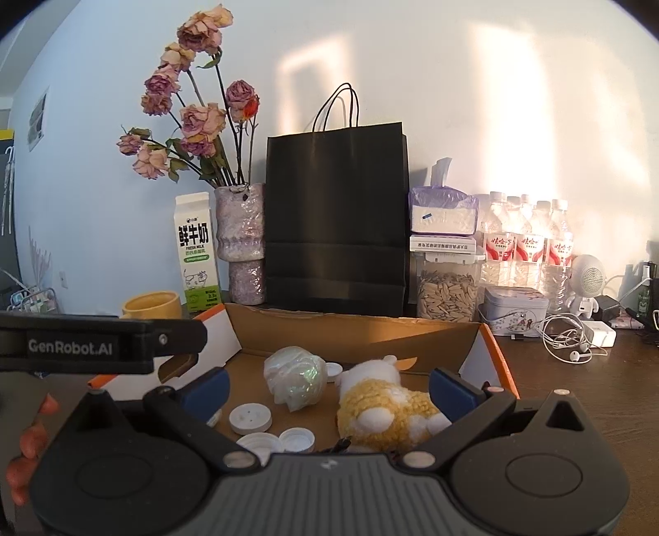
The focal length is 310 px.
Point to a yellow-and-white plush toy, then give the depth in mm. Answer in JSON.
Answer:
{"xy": [385, 408], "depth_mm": 204}

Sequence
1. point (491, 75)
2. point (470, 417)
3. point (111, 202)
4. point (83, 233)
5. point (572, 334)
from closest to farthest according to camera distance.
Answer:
point (470, 417) → point (572, 334) → point (491, 75) → point (111, 202) → point (83, 233)

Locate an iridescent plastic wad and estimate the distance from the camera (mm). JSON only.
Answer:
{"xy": [295, 382], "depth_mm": 270}

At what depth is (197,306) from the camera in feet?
1.88

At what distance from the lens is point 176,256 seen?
790 millimetres

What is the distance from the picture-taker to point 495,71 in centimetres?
41.0

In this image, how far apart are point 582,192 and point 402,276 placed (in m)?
0.42

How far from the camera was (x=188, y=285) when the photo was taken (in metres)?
0.56

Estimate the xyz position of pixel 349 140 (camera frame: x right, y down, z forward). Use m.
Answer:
(0.031, -0.260, 0.459)

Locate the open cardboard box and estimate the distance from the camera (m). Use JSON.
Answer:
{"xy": [354, 330], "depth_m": 0.352}

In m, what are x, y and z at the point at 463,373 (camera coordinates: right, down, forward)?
(0.151, 0.086, 0.318)

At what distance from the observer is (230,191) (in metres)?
0.52

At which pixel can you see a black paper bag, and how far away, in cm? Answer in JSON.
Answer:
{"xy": [336, 223], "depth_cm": 50.4}

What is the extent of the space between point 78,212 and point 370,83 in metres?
1.25

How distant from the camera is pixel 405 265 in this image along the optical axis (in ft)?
1.56

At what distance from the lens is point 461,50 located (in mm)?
417

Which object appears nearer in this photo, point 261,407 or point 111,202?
point 261,407

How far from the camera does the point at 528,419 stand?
0.07m

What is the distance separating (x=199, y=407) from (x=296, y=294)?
0.47 m

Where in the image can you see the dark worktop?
[577, 392]

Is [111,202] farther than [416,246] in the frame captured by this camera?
Yes

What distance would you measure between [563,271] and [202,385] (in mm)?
597
